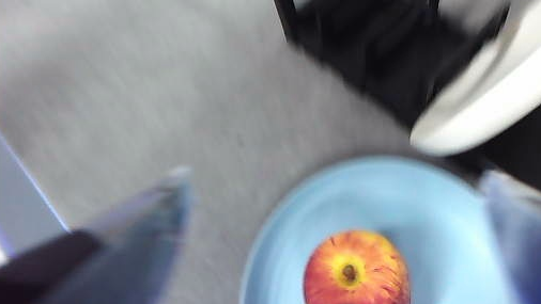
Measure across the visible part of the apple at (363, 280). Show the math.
Physical size ≈ 6.5 cm
Opposite edges: (306, 270), (409, 289)
Size in the image = √((409 - 306)² + (289 - 270)²) = 105 px
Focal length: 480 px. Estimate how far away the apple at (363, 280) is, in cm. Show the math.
Distance = focal length · physical size / size in the image = 480 · 6.5 / 105 = 29.7 cm
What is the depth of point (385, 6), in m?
0.489
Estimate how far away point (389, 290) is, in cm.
28.8
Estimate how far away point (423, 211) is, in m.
0.380
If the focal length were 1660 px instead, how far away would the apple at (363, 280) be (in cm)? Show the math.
Distance = focal length · physical size / size in the image = 1660 · 6.5 / 105 = 102.8 cm
